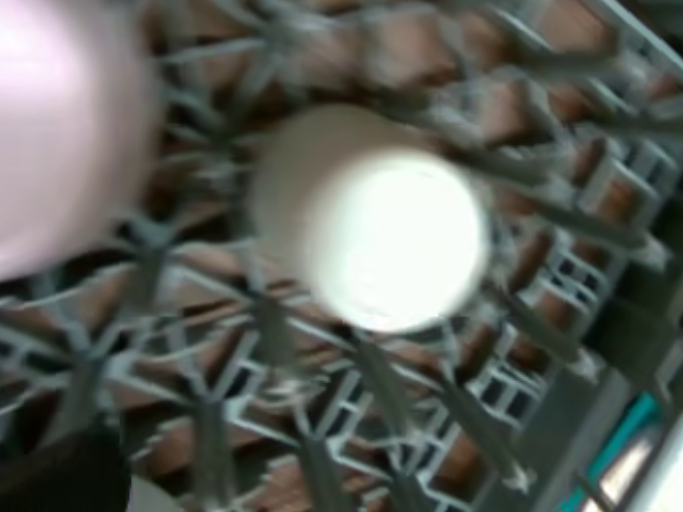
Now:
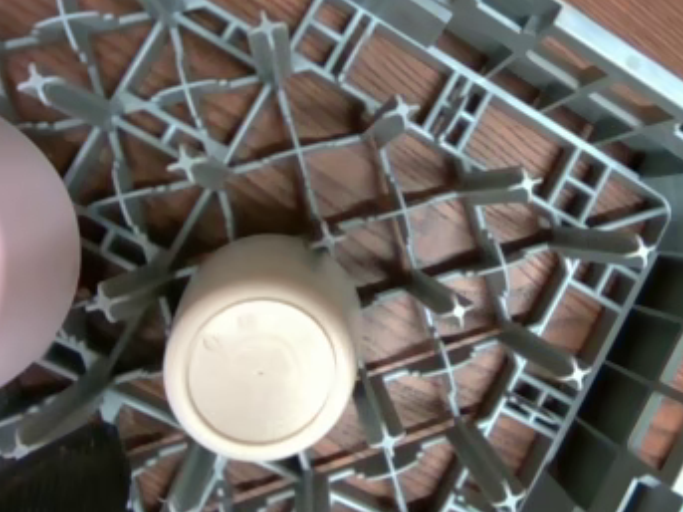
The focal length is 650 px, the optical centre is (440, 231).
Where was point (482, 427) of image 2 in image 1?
[527, 300]
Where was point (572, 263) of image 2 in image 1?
[620, 147]
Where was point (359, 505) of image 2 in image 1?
[409, 372]
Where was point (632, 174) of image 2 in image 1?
[680, 60]
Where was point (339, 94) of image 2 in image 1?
out of view
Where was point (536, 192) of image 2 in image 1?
[587, 74]
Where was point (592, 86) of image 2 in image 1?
out of view
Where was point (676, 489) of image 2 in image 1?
out of view
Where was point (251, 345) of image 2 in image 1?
[393, 215]
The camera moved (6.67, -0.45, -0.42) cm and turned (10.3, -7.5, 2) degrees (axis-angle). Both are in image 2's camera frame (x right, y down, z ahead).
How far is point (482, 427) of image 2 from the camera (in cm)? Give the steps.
Match in image 1: (527, 300)
Lens distortion: small
With the camera's turn undone = (527, 300) rotated by (-10.3, 7.5, -2) degrees = (625, 421)
Parallax in x = 625 - 482 = 143 px
Pixels from centre = 625 - 440 = 185 px
Depth = (focal length * move right - pixels from centre * move ahead) / parallax = (650 * 6.67 - 185 * (-0.42)) / 143 = (4335.5 - (-77.7)) / 143 = 4413.2 / 143 = 30.9 cm
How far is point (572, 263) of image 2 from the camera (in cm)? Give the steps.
Match in image 1: (620, 147)
Lens distortion: small
With the camera's turn undone = (620, 147) rotated by (-10.3, 7.5, -2) degrees = (713, 255)
Parallax in x = 713 - 572 = 141 px
Pixels from centre = 713 - 440 = 273 px
Depth = (focal length * move right - pixels from centre * move ahead) / parallax = (650 * 6.67 - 273 * (-0.42)) / 141 = (4335.5 - (-114.66)) / 141 = 4450.16 / 141 = 31.6 cm
